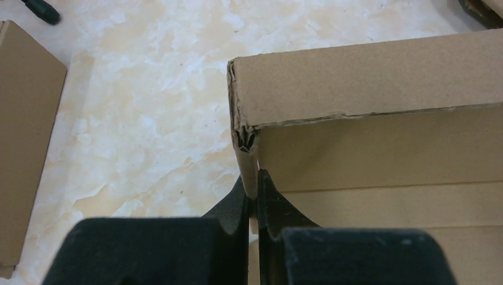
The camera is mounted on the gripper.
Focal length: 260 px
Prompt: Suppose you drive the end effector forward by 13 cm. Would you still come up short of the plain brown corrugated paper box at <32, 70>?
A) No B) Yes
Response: A

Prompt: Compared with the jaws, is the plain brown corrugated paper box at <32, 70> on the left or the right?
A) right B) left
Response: B

